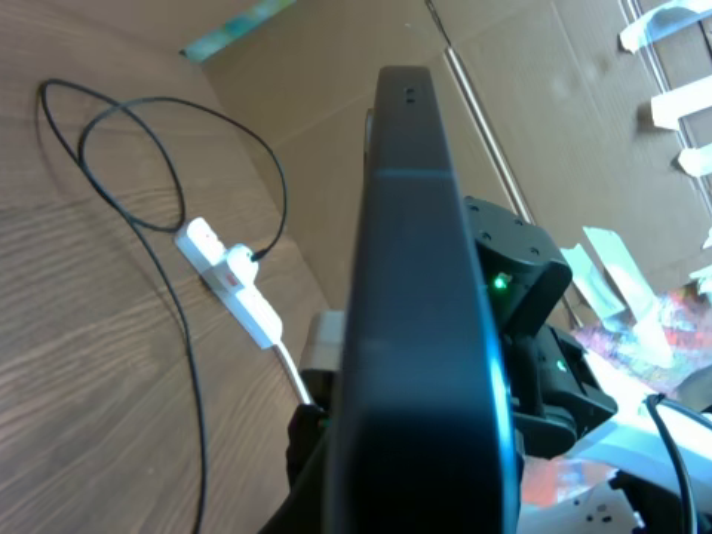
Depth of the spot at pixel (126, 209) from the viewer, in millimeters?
562
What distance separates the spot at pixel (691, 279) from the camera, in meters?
0.905
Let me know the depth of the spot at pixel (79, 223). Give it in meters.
0.487
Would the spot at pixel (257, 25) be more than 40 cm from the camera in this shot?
yes
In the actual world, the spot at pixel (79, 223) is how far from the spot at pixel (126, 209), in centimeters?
8.0
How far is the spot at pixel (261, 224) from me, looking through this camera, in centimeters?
89.4
